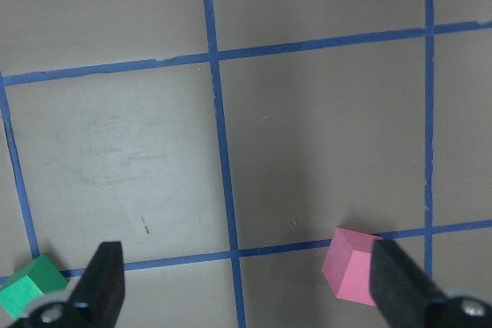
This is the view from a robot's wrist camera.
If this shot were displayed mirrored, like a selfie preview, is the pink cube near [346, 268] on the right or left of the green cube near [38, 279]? Left.
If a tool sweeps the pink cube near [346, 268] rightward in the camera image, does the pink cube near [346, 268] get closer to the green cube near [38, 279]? No.
